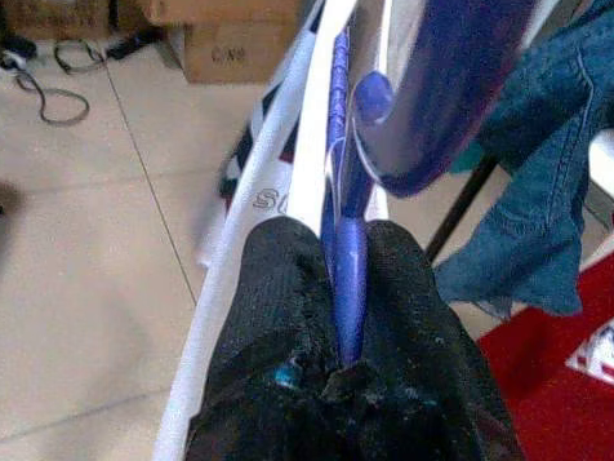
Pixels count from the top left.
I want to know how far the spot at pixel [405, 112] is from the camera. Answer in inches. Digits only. 2.0
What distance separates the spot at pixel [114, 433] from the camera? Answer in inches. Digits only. 33.7
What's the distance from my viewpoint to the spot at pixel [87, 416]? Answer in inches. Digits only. 34.0
